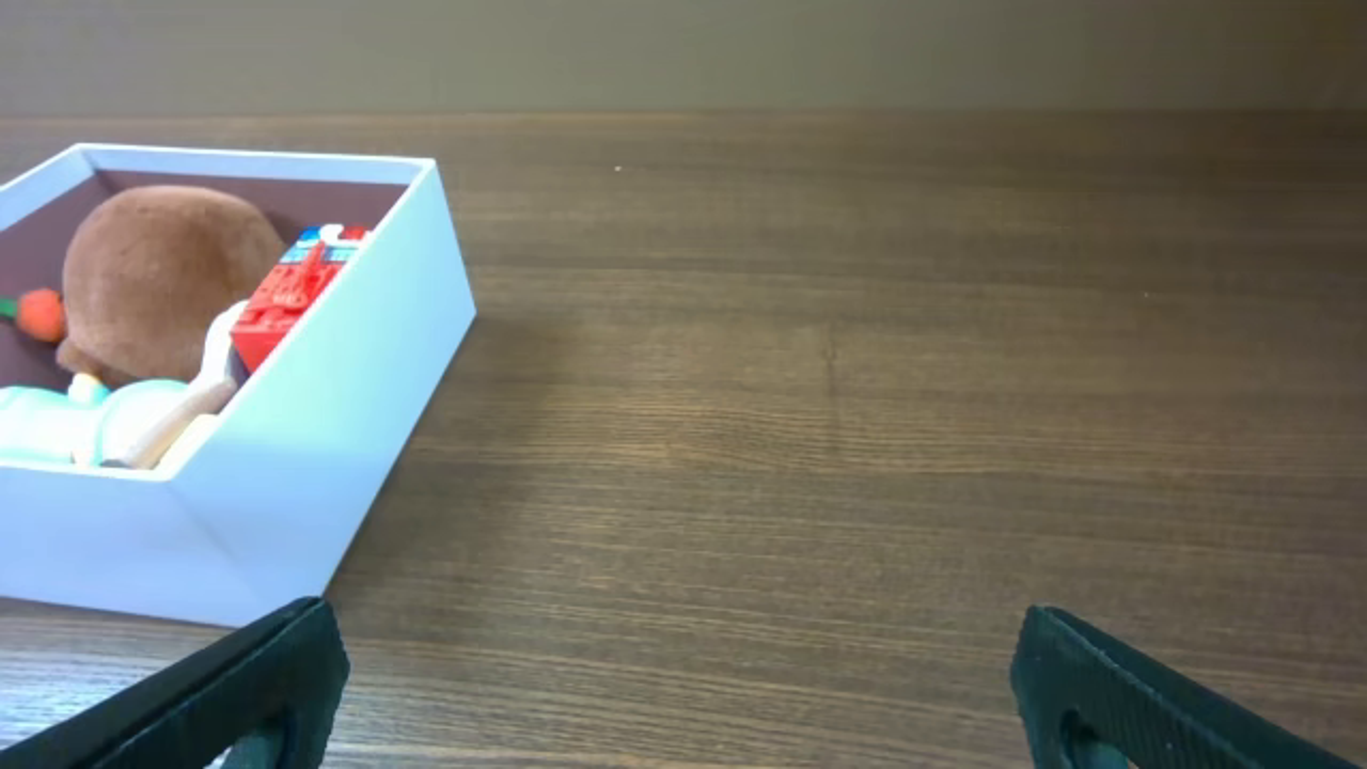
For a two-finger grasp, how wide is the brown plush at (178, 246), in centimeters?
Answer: 6.4 cm
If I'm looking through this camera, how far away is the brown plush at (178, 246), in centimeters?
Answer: 29.3 cm
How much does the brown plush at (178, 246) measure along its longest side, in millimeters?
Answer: 97 mm
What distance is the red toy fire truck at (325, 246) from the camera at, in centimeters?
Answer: 30.5 cm
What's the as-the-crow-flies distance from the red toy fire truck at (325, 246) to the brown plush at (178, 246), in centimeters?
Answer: 5.9 cm
